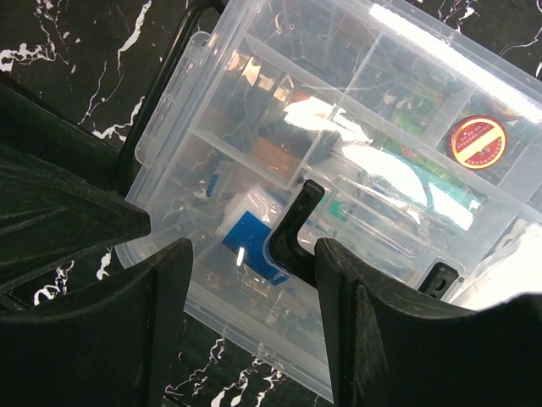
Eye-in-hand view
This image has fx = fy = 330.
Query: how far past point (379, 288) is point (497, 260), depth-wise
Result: Approximately 0.057 m.
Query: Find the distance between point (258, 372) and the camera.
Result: Maybe 0.312 m.
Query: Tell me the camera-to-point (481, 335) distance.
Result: I'd say 0.043 m.
